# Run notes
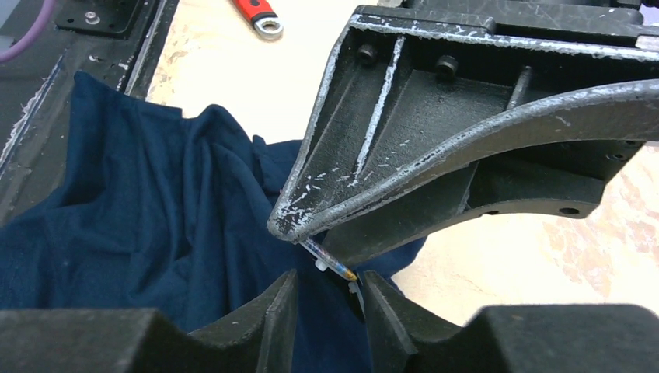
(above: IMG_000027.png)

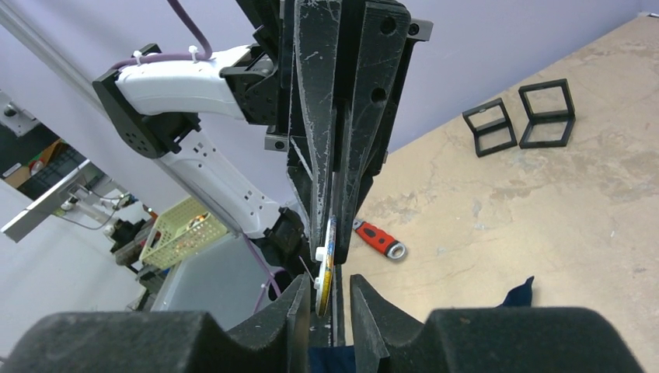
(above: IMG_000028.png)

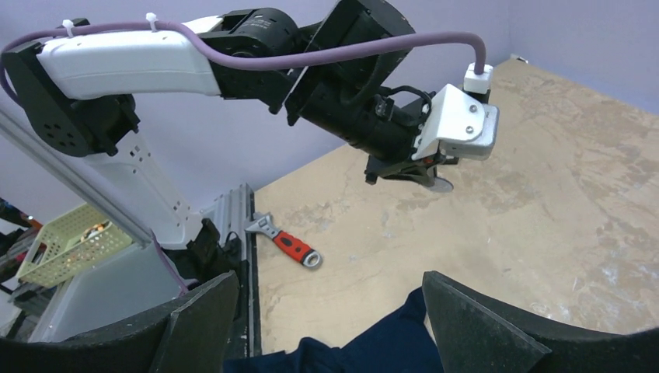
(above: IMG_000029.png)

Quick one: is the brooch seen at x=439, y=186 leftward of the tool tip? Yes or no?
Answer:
no
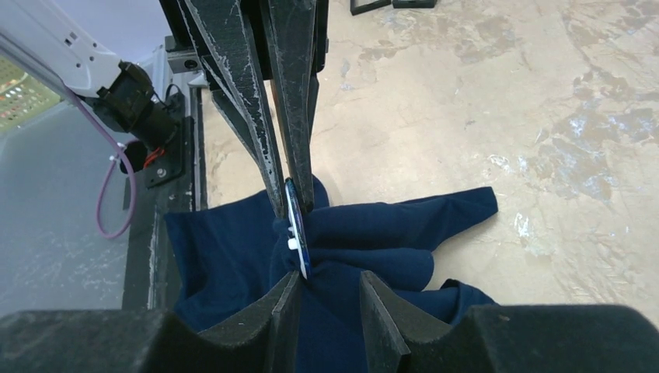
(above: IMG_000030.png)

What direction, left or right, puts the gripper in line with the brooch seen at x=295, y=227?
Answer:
left
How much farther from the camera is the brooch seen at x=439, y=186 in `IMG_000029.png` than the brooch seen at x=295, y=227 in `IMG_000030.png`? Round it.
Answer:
30 cm
